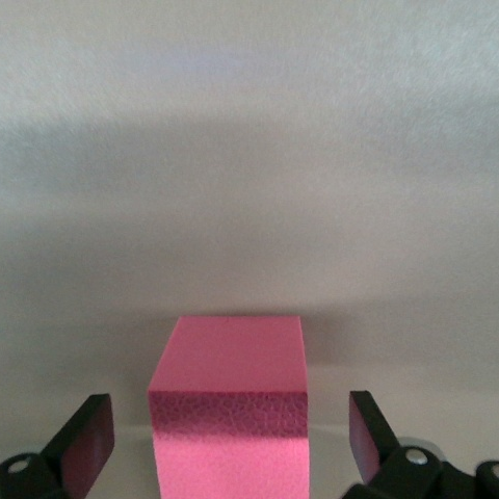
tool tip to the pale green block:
Not found
